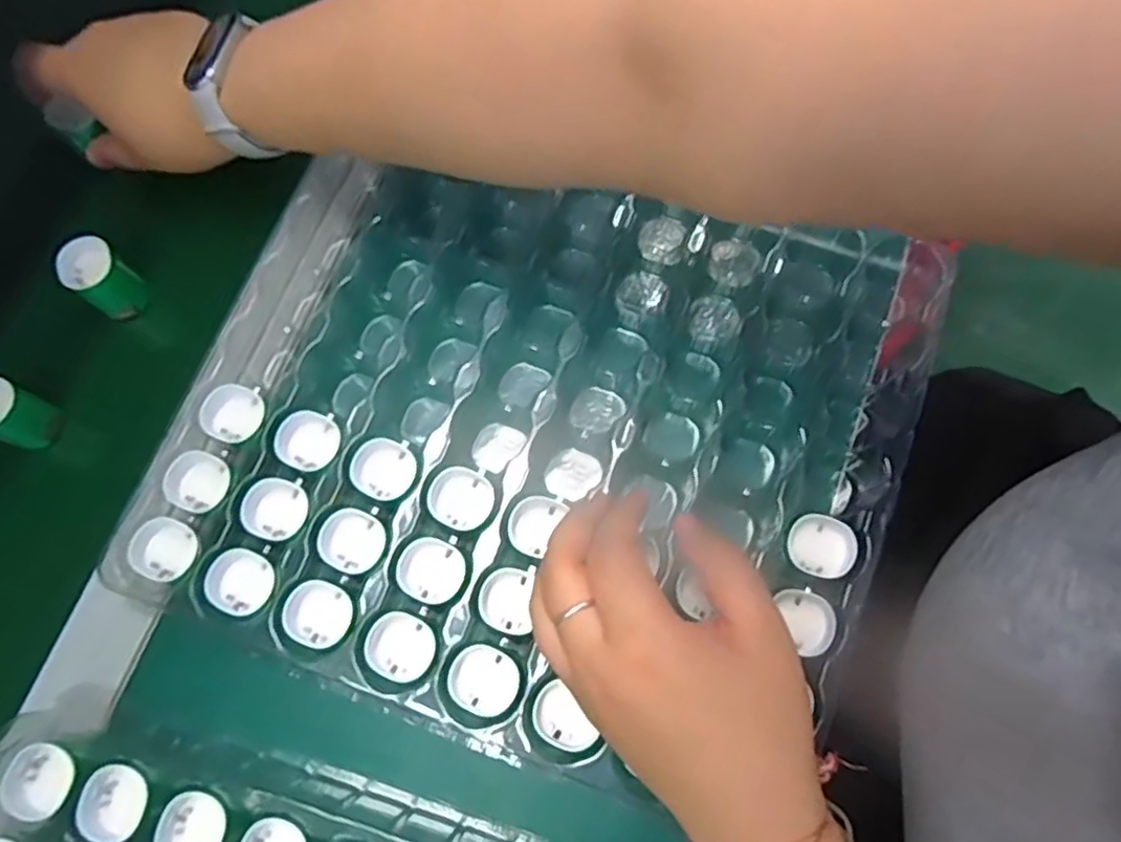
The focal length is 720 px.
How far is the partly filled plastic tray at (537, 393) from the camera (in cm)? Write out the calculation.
Opposite edges: (211, 349), (878, 550)
Physical size ≈ 34.9 cm
Size in pixels = sqrt((878 - 211)^2 + (550 - 349)^2) = 697 px
Distance from the camera = focal length * physical size / size in pixels = 720 * 34.9 / 697 = 36.1 cm
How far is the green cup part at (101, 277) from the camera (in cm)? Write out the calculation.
Opposite edges: (64, 243), (135, 318)
Physical size ≈ 5.7 cm
Size in pixels = sqrt((135 - 64)^2 + (318 - 243)^2) = 103 px
Distance from the camera = focal length * physical size / size in pixels = 720 * 5.7 / 103 = 39.8 cm
